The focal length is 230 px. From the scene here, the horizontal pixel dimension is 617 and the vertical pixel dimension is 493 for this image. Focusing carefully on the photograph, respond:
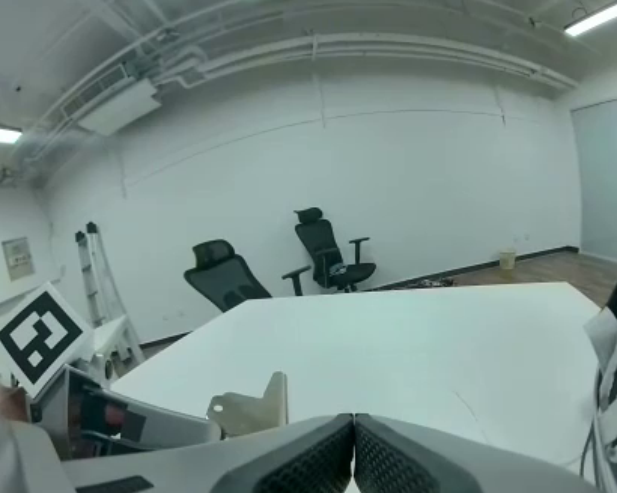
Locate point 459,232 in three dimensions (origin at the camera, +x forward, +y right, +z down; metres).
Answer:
(2.540, 1.904, -0.265)

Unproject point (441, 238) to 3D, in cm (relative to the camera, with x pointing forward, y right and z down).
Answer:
(255.9, 164.1, -16.5)

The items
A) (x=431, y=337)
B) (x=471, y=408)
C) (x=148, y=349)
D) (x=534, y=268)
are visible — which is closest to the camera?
(x=471, y=408)

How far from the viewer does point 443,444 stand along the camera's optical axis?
5.2 centimetres

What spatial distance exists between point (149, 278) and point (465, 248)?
4117mm

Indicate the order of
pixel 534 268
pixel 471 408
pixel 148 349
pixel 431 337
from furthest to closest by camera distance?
pixel 148 349, pixel 534 268, pixel 431 337, pixel 471 408

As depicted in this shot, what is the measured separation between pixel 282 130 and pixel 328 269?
1639 mm

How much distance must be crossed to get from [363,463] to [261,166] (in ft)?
9.017

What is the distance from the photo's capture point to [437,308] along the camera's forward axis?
1.184 ft

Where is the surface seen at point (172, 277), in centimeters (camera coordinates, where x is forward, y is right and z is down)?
(272.1, -170.6, 31.4)

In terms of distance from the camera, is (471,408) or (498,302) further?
(498,302)

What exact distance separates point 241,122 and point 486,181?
3.067m

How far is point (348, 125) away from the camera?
2.506 meters

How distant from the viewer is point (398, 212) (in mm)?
2560

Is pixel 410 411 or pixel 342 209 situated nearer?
pixel 410 411

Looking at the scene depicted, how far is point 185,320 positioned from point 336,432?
10.665 feet

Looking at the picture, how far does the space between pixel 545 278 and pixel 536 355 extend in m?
2.941

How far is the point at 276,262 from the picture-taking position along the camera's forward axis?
265.7cm

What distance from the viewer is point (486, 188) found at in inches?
97.25

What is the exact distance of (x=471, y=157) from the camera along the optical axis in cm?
245.5

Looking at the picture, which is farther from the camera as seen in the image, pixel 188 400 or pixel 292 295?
pixel 292 295

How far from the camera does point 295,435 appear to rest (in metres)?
0.074

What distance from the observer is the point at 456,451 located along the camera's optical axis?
0.046m
